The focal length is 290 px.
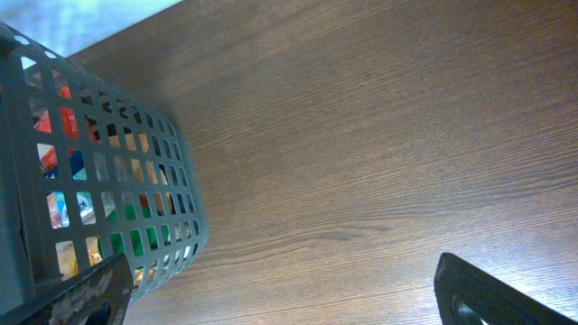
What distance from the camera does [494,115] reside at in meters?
0.343

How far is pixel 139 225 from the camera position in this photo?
0.900 feet

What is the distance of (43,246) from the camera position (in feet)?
0.570

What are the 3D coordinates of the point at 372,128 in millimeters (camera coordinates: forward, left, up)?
(378, -111, 42)

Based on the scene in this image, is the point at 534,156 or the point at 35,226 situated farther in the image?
the point at 534,156

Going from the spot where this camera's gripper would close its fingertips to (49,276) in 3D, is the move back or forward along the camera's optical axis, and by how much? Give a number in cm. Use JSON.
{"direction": "forward", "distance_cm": 7.6}

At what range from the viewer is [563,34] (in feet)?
1.091

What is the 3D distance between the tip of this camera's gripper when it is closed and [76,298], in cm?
5.6

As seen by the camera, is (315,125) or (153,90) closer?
(315,125)

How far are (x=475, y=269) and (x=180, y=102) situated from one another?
0.450 m

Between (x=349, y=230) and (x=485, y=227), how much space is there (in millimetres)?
156

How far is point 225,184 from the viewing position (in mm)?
424

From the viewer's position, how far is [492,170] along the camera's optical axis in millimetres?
339

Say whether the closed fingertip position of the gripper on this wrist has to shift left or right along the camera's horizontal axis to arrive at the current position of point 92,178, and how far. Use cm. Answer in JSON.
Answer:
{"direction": "left", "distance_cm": 15.4}

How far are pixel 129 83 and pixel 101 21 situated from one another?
0.105 metres

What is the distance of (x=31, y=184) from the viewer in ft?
0.582

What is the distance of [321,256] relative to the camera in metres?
0.381

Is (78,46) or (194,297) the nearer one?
(194,297)

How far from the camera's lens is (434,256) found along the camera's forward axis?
0.347m

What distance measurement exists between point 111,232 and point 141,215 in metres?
0.049

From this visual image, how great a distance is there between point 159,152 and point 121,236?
0.453 ft

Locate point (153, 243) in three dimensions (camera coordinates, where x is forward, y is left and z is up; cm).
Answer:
(29.4, 13.5, -8.3)

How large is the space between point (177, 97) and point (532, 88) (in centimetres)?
47.0

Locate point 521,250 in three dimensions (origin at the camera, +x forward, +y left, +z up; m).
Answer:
(0.325, -0.264, -0.100)

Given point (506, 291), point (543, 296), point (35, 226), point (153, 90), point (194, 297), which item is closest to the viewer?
point (506, 291)

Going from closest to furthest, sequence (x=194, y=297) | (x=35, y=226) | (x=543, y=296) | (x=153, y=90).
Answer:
1. (x=35, y=226)
2. (x=543, y=296)
3. (x=194, y=297)
4. (x=153, y=90)

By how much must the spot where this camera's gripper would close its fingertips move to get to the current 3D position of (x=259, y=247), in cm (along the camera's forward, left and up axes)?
(30.8, 3.7, -8.4)
